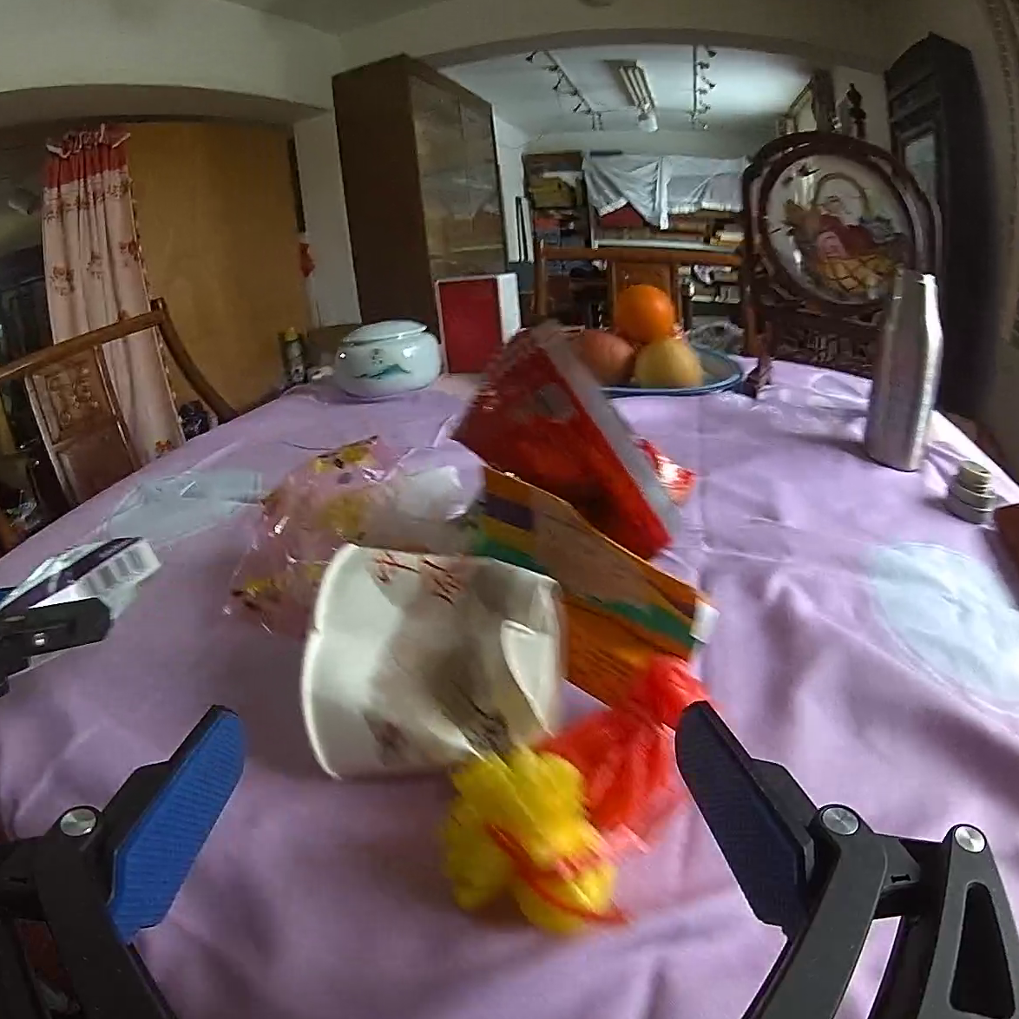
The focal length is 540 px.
Ignore everything else; how wide is the crushed white paper cup @ x=433, y=659? Roughly is fine.
Answer:
~89 millimeters
